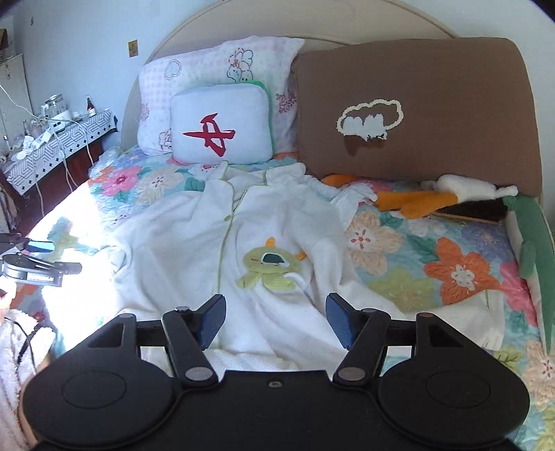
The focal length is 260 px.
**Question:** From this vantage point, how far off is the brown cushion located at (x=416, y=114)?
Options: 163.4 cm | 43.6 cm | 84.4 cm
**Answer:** 43.6 cm

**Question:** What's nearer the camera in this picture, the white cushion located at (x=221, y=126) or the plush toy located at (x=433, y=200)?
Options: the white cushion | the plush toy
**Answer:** the plush toy

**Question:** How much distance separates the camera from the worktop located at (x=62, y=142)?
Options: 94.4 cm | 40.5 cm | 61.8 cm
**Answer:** 94.4 cm

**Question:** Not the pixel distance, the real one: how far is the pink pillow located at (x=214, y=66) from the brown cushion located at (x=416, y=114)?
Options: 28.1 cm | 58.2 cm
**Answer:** 58.2 cm

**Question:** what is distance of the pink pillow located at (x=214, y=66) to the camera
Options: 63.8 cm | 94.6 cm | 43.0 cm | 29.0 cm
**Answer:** 63.8 cm

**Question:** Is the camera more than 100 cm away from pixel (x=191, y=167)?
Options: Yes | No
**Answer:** No

